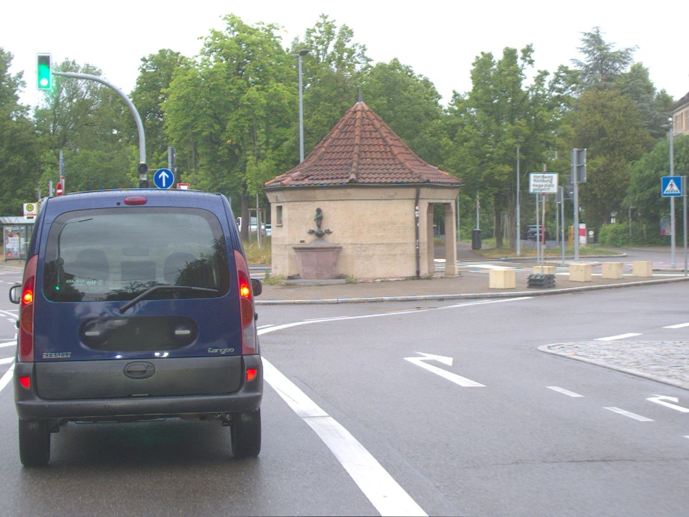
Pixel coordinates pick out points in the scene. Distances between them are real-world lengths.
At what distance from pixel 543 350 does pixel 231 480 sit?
39.1 feet

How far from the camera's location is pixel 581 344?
21.4 meters

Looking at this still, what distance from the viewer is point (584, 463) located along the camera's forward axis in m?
9.97

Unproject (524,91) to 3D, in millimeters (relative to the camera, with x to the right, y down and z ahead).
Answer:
(7904, -7290, 64775)

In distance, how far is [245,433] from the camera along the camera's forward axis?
31.3ft

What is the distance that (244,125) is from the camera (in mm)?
70209

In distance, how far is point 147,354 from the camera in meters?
9.02

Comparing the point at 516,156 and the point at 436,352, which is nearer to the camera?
the point at 436,352

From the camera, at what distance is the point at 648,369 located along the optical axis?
56.4 feet

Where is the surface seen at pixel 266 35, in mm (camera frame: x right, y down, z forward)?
(-3811, -10825, 72098)

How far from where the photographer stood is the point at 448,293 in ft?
112

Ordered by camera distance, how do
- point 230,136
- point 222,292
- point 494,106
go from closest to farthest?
1. point 222,292
2. point 494,106
3. point 230,136

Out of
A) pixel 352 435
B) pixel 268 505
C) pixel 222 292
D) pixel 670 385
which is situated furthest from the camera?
pixel 670 385

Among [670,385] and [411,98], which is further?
[411,98]

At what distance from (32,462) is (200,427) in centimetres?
107

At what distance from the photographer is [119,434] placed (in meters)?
9.31

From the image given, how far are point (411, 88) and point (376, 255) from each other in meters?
33.1

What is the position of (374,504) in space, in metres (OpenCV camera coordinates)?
(0.17, 1.37, 8.29)

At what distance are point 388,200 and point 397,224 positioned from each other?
26.2 inches

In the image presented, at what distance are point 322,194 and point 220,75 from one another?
32.6 meters

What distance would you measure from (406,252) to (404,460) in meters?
28.9

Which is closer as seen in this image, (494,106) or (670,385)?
(670,385)

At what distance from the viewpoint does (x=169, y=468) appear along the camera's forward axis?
934 cm
